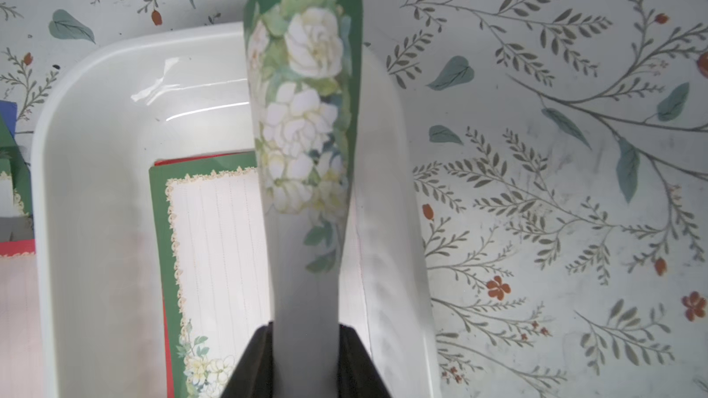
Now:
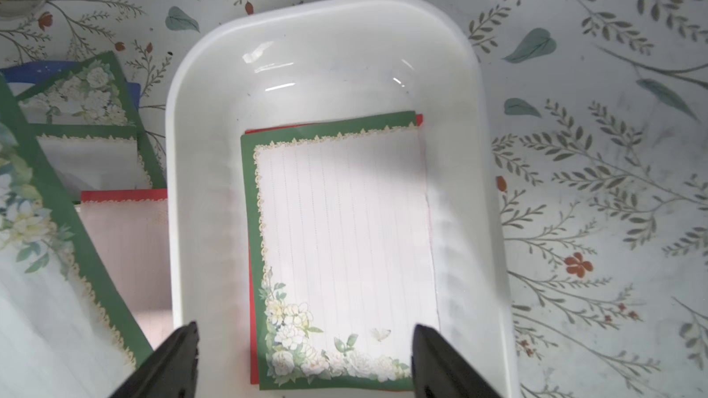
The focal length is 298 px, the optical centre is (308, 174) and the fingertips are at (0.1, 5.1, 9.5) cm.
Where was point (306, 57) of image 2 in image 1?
[223, 79]
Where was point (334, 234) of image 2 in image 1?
[260, 277]
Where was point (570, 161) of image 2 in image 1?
[489, 187]
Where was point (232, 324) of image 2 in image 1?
[145, 391]
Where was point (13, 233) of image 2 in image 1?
out of view
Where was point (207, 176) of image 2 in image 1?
[105, 222]
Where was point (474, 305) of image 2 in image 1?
[401, 341]
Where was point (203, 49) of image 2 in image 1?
[85, 72]
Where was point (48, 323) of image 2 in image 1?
out of view
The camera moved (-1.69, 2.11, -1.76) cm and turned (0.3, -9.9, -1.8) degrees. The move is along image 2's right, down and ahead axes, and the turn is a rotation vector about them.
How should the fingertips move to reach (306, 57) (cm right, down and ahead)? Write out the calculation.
Match in image 1: (223, 79)
Lens distortion: small
Without the rotation = (223, 79) rotated by (-0.3, 9.9, 1.8) degrees = (280, 82)
Disparity in x = 280 - 306 = -26 px
Pixels from centre = 280 - 308 = -28 px
Depth = (focal length × move right - pixels from centre × move ahead) / disparity = (298 × (-1.69) - (-28) × (-1.76)) / (-26) = (-503.62 - 49.28) / (-26) = -552.9 / (-26) = 21.3 cm
Right of the camera ≈ -0.2 cm
Down from the camera ≈ -7.8 cm
From the fingertips = (right, down, depth) - fingertips = (-0.2, -7.8, 21.3) - (0.1, 5.1, 9.5) = (-0.3, -12.9, 11.8) cm
Is that point where the fingertips would close? no
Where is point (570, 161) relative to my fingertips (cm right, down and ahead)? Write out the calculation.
Match in image 1: (489, 187)
Lens distortion: small
Without the rotation = (489, 187) rotated by (-0.3, 9.9, 1.8) degrees = (568, 198)
Disparity in y = 198 - 161 = 37 px
Pixels from centre = 198 - 174 = 24 px
Depth = (focal length × move down - pixels from centre × move ahead) / disparity = (298 × 2.11 - 24 × (-1.76)) / 37 = (628.78 - (-42.24)) / 37 = 671.02 / 37 = 18.1 cm
Right of the camera = (x - centre x) × depth / focal length = (570 - 308) × 18.1 / 298 = 15.9 cm
Down from the camera = (y - centre y) × depth / focal length = (161 - 174) × 18.1 / 298 = -0.8 cm
From the fingertips = (right, down, depth) - fingertips = (15.9, -0.8, 18.1) - (0.1, 5.1, 9.5) = (15.8, -5.9, 8.6) cm
Is that point where the fingertips would close? no
